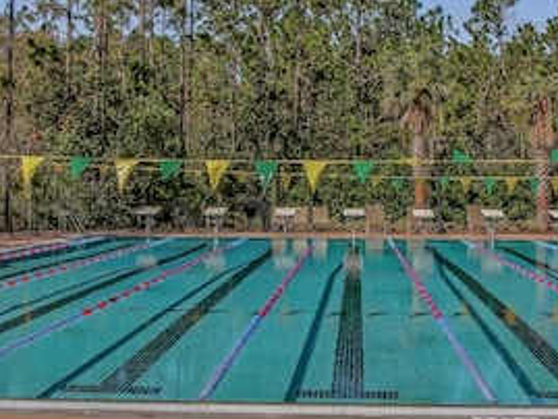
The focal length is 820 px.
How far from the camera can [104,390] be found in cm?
674

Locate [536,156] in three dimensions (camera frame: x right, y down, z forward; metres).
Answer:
(7.91, -1.63, 24.64)

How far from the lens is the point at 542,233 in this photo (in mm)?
23115

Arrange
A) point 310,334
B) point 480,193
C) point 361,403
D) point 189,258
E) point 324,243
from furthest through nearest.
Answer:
point 480,193 → point 324,243 → point 189,258 → point 310,334 → point 361,403

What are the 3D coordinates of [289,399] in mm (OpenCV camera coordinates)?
(91, 1442, 6399)

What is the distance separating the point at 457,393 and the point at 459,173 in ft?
65.9

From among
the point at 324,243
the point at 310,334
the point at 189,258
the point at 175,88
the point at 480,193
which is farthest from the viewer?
the point at 175,88

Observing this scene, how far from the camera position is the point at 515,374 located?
23.7ft

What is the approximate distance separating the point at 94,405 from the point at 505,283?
8.98 m

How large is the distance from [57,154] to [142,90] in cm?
459

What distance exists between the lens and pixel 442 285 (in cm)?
1313

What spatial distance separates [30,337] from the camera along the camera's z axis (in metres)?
9.18

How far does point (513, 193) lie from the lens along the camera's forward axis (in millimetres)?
24910

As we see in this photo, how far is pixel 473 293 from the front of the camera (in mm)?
12173

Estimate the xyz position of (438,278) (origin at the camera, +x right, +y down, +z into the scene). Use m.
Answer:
(2.73, 1.18, 13.91)

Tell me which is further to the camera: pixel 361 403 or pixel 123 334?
pixel 123 334

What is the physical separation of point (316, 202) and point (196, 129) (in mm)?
8979

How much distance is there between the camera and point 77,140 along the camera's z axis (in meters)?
23.7

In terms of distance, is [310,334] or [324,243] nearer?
[310,334]

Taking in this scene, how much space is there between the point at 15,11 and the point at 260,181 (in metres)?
8.93

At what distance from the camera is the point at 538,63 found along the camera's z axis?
1611 inches

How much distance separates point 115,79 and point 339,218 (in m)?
8.01

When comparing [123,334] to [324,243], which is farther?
[324,243]
